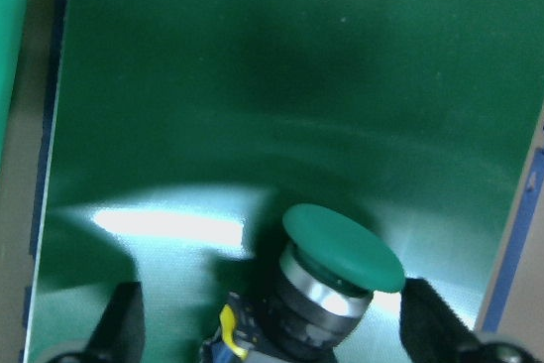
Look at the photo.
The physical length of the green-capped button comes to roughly 38 millimetres.
